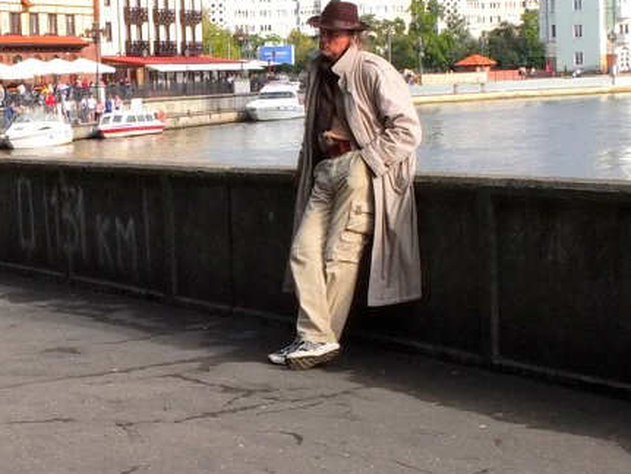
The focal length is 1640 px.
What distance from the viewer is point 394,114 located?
27.3 feet

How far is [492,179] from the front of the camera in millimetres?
8411

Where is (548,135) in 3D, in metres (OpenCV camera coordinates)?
(10.91, -4.78, 79.12)

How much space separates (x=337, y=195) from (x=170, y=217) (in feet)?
9.33

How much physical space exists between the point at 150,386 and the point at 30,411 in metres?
0.76

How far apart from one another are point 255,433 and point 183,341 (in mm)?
2597

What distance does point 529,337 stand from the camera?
818 cm

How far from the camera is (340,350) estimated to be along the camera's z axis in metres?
8.89

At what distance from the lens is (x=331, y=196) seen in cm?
844

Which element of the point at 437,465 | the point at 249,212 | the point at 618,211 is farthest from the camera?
the point at 249,212

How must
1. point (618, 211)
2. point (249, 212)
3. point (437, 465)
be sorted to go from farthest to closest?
1. point (249, 212)
2. point (618, 211)
3. point (437, 465)

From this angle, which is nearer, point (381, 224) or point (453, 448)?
point (453, 448)

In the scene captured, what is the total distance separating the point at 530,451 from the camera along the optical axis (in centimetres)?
671

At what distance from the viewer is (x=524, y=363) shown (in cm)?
820

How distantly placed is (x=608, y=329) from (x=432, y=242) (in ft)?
4.32

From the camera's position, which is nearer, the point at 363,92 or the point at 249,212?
the point at 363,92

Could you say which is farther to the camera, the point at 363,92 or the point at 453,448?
the point at 363,92

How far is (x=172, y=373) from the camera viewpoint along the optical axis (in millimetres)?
8530

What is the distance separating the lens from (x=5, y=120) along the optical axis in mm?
73692

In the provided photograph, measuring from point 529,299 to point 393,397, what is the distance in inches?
35.3

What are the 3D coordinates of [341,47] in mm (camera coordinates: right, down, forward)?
(130, -961, 8415)

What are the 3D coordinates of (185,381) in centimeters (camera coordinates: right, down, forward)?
(-66, 73, 831)

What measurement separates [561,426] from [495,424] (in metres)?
0.28
